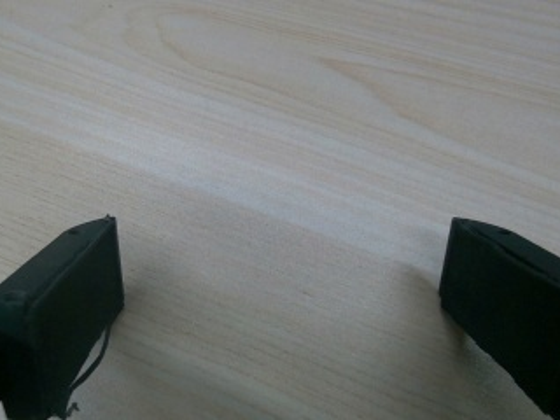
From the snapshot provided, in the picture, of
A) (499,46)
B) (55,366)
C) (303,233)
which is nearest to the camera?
(55,366)

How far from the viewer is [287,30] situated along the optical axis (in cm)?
15.2

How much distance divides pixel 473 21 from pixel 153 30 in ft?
0.425

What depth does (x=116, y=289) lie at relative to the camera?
0.276 ft

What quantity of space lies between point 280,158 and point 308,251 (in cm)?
3.2

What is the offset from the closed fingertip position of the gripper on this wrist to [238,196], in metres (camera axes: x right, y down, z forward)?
(-0.011, -0.010, 0.002)

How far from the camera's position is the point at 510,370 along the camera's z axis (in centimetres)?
7.5

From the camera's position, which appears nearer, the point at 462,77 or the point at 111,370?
the point at 111,370

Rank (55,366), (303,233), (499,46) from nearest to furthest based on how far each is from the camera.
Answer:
(55,366) → (303,233) → (499,46)

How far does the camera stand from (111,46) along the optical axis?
0.467 feet

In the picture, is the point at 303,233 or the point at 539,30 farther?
the point at 539,30

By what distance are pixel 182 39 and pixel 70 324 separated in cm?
12.1

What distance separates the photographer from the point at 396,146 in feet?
0.421

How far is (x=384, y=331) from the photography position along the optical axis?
10.0cm

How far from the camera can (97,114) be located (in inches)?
4.96

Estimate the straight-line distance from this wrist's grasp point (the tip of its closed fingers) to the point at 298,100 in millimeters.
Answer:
51

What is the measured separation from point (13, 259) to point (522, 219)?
14.8 centimetres

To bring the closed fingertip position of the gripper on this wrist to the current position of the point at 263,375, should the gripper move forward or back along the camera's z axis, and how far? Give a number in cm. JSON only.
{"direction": "back", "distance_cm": 2.0}

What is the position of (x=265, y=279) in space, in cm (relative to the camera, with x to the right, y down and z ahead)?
(-0.4, 1.9, 10.4)

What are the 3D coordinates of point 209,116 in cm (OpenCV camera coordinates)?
(-2.4, -3.2, 12.9)

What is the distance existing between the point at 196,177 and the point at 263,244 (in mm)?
30

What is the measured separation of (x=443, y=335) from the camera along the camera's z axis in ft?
0.331

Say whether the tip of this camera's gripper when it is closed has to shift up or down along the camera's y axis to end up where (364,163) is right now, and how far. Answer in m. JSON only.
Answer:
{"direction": "up", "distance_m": 0.021}

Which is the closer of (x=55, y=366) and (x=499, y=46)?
(x=55, y=366)

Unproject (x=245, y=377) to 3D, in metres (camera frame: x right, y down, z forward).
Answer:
(-0.008, 0.041, 0.092)

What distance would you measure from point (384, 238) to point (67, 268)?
0.083 meters

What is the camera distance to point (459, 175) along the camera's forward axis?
0.408 ft
